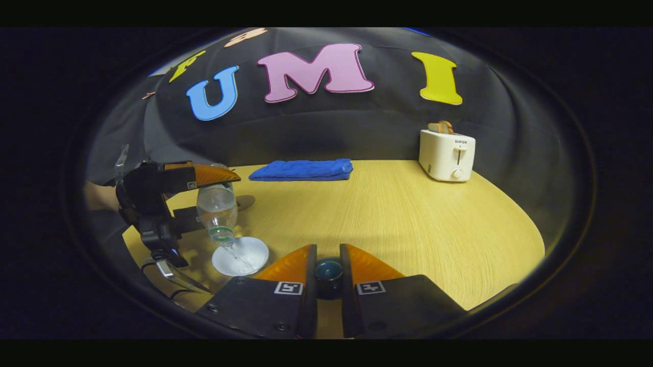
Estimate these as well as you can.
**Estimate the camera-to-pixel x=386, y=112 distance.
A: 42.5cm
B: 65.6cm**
A

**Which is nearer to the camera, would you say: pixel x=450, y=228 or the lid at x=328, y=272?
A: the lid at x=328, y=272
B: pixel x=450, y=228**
A

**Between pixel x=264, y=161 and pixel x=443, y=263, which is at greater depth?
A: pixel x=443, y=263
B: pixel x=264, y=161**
B

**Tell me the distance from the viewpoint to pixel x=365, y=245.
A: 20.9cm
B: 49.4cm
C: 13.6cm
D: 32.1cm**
A

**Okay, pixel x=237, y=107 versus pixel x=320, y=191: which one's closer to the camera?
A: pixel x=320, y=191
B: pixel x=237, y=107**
A

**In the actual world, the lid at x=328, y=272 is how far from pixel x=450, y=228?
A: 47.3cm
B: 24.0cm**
B

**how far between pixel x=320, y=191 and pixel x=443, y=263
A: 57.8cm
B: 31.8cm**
B

